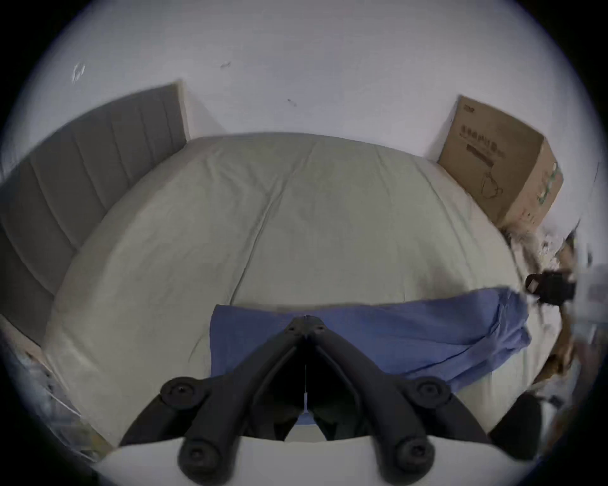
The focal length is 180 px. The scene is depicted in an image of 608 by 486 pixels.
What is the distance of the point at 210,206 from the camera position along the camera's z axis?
35.8 cm

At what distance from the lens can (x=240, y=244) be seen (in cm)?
29.4

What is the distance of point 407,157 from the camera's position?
775 mm

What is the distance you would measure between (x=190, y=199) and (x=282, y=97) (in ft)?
2.27

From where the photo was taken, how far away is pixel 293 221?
0.34 metres

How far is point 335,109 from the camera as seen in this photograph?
2.367 ft

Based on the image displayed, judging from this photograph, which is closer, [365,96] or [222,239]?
[222,239]

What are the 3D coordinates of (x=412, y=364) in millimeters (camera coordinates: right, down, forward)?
(139, 154, 169)

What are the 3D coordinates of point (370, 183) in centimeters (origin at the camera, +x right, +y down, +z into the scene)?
(19.6, -17.8, 48.8)

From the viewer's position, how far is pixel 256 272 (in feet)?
0.86

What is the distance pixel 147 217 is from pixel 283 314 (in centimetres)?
39.5

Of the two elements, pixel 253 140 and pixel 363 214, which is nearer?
pixel 363 214

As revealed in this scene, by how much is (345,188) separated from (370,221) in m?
0.13

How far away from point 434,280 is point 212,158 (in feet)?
2.40

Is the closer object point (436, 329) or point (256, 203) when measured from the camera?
point (436, 329)

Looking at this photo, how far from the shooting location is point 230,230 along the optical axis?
1.037 ft

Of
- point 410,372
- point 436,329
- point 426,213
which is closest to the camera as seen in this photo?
point 410,372

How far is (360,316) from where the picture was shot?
22.2 centimetres

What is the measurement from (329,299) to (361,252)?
111 millimetres

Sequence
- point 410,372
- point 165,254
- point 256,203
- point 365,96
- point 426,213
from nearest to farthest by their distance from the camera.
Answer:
1. point 410,372
2. point 165,254
3. point 256,203
4. point 426,213
5. point 365,96

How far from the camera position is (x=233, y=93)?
0.64 metres

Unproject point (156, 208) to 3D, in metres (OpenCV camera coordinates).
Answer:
(-0.368, -0.087, 0.346)

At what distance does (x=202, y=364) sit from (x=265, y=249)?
0.20 metres
